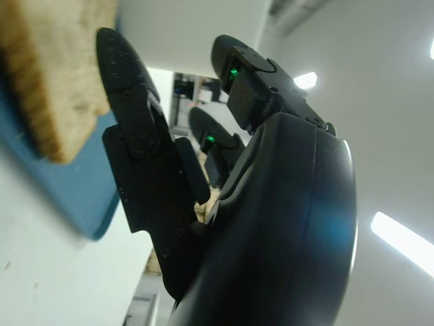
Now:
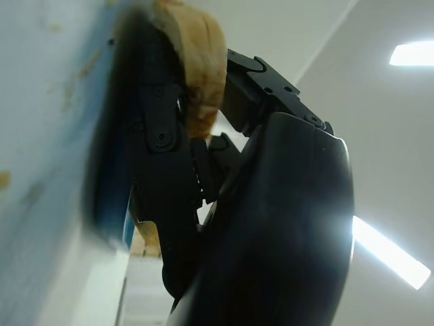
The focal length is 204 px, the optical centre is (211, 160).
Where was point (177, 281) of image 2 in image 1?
on the gripper
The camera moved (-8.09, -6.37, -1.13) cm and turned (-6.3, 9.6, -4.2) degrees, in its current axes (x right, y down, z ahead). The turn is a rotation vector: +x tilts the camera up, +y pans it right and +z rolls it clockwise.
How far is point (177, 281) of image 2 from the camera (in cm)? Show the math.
Match in image 1: it moves with the camera, so can't triangulate
Estimated depth ~ 6.9 cm
